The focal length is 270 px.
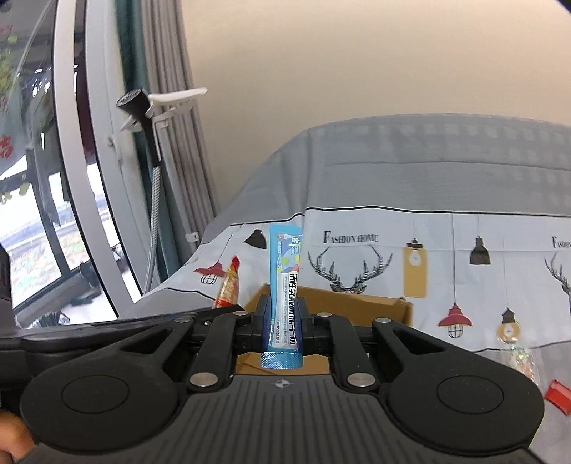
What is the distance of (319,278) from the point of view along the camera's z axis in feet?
1.955

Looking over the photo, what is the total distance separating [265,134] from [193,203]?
38.7 cm

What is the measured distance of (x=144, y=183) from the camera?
0.896 metres

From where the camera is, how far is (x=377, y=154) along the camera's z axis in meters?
0.632

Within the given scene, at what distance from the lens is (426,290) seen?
1.712 feet

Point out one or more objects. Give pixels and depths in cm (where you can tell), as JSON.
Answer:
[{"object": "tall blue snack stick", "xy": [284, 286], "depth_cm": 12.4}, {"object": "candy bar", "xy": [228, 284]}, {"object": "red packet", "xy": [559, 396]}, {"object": "box", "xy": [357, 303], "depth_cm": 45.6}]

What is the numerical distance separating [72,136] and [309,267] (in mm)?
962

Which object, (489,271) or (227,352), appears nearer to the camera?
(227,352)

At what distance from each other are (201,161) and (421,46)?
0.938m

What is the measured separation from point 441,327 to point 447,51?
2.540 ft

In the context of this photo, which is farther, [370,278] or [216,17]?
[216,17]

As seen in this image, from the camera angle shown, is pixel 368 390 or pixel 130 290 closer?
pixel 368 390

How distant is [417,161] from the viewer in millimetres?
587

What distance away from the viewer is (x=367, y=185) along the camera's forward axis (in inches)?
24.56

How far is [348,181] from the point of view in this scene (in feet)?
2.113

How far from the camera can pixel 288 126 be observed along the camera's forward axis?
88.2 centimetres

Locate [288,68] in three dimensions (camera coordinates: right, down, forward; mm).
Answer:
(13, -603, 798)

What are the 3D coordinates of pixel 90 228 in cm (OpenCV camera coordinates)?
(-74.0, -4.7, 82.5)
